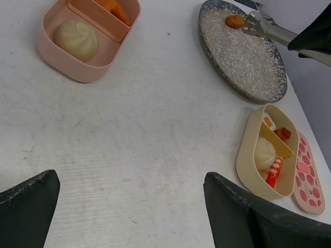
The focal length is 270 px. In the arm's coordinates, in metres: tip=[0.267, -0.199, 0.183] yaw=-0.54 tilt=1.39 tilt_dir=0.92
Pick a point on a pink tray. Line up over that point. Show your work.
Pink tray: at (55, 50)
Spot straight below the gripper: (50, 226)
Gap right in the picture ≈ -0.036 m
Gap up in the picture ≈ 0.195 m
Picture right, in the arm's axes = (cos(yaw), sin(yaw)) = (cos(-0.54), sin(-0.54)) = (0.858, -0.514)
Picture up, in the arm's axes = (-sin(yaw), cos(yaw)) = (0.514, 0.858)
Move = gap right * picture right + gap up * picture up = -0.036 * (0.858, -0.514) + 0.195 * (0.514, 0.858) = (0.069, 0.186) m
Goal = tip + move = (0.267, -0.199) + (0.069, 0.186) = (0.336, -0.013) m
Distance to move = sqrt(0.069^2 + 0.186^2) = 0.198 m
Lined up before the move (within 0.02 m)? 0.198 >= 0.02, so no
